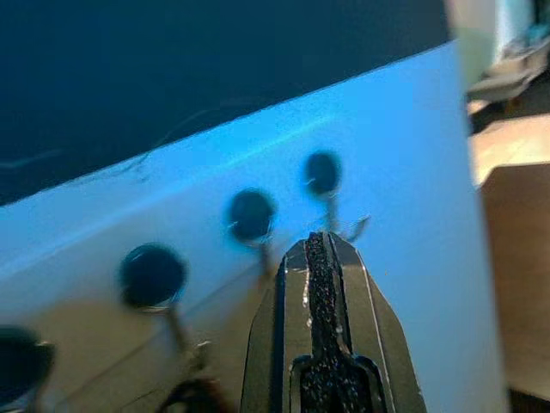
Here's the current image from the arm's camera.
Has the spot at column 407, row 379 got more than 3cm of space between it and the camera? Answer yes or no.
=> yes
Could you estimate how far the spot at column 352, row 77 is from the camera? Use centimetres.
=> 14.4cm
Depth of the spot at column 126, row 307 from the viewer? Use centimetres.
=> 9.1cm
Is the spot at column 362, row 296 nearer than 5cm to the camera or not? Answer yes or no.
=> no
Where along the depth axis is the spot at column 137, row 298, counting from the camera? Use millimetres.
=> 93mm
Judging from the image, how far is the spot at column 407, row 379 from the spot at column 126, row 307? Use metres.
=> 0.069m
